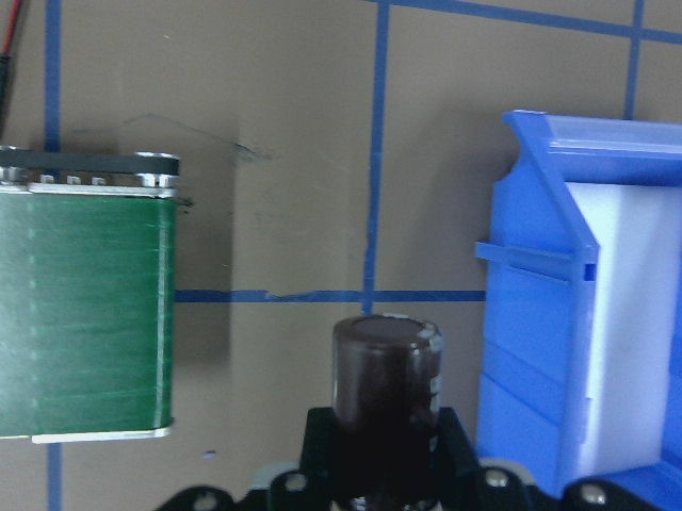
Operator: Out of the point at (x=504, y=139) and the point at (x=585, y=364), which one is the farther away? Answer in JSON.
Robot: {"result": "point at (x=504, y=139)"}
Operator: Okay, how far behind the point at (x=126, y=361) does the point at (x=331, y=56) sit? (Unit: mm) Answer in JSON.
Robot: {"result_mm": 68}
Operator: Report the depth value at the point at (x=574, y=432). (Unit: mm) Answer in JSON.
Robot: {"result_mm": 334}
